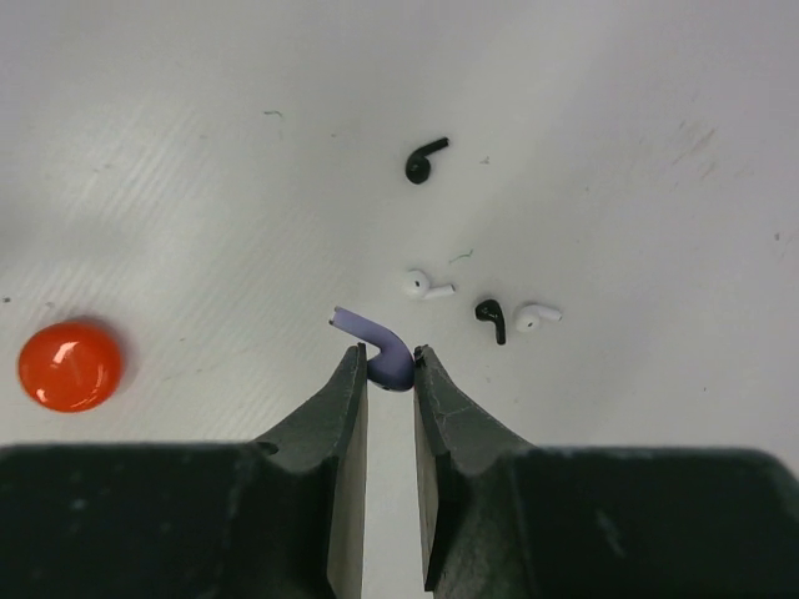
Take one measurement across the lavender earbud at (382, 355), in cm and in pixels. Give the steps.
Actual size ≈ 2.7 cm
Edges: (353, 312), (406, 389)
Apparent size = √((406 - 353)² + (389 - 312)²) = 93 px
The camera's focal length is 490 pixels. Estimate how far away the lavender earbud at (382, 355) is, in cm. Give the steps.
Distance = focal length × actual size / apparent size = 490 × 2.7 / 93 = 14.2 cm
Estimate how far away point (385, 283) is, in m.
0.29
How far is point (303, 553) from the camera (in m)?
0.06
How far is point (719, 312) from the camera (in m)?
0.35
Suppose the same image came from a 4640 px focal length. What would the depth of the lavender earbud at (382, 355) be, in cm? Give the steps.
Distance = focal length × actual size / apparent size = 4640 × 2.7 / 93 = 134.7 cm
